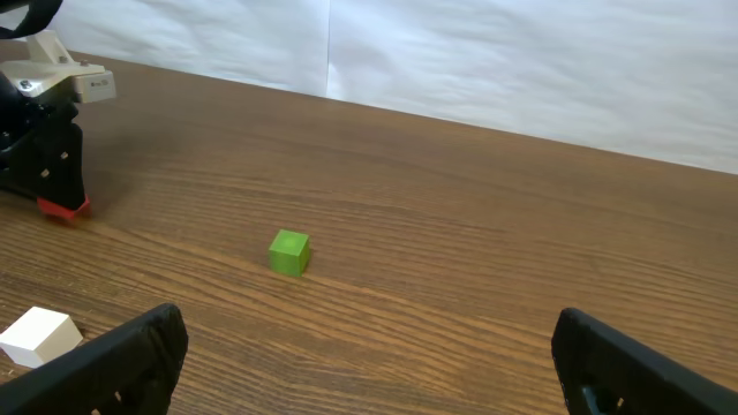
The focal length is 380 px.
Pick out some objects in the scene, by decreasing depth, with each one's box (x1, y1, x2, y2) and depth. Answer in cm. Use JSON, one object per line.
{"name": "green cube", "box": [270, 229, 310, 277], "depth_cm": 31.6}
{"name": "white cube", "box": [0, 307, 82, 368], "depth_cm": 22.9}

